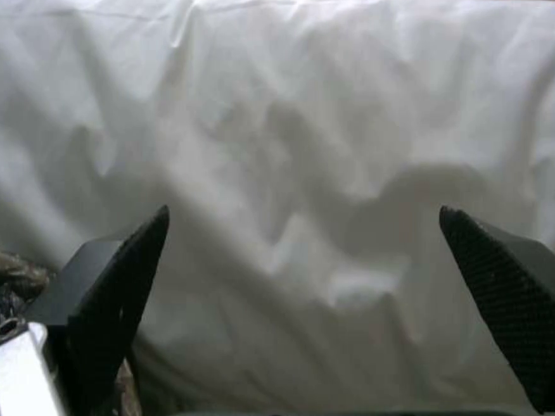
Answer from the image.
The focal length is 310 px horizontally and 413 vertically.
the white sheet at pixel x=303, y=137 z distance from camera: 22 cm.
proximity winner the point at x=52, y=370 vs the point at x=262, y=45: The point at x=52, y=370.
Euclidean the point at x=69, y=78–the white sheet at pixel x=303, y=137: 18 cm.
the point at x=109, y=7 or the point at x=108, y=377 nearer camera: The point at x=108, y=377.
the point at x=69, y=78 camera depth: 24 cm.
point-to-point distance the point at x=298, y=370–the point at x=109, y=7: 26 cm.
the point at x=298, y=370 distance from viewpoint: 23 cm.
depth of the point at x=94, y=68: 24 cm.
